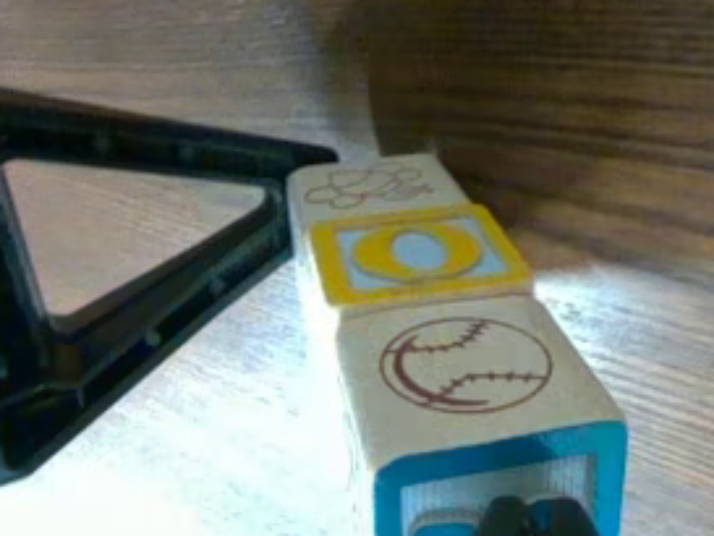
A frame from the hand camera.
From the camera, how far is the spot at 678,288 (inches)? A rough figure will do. 6 inches
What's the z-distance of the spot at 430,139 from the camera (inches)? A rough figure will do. 7 inches
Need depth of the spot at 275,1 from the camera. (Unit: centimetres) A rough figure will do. 19 centimetres
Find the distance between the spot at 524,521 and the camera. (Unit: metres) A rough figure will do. 0.09 metres
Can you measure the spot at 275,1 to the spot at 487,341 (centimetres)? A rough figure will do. 11 centimetres
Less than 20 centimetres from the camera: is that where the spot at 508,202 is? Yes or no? yes
